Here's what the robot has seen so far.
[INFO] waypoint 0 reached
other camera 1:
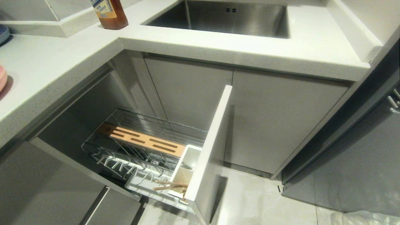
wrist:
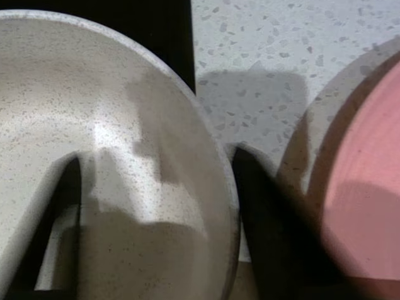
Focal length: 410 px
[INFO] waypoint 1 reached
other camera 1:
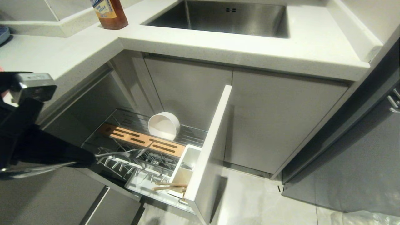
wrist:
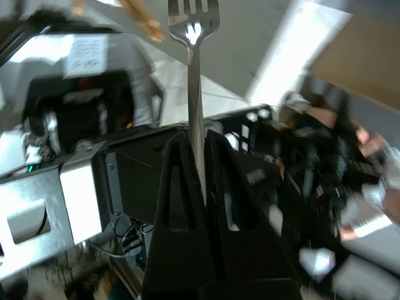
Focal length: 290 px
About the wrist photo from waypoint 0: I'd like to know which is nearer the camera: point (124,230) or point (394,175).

point (124,230)

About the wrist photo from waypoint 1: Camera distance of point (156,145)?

about 0.472 m

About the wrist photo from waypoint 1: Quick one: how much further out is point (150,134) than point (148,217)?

about 0.068 m

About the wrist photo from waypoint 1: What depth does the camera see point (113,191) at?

about 0.478 m

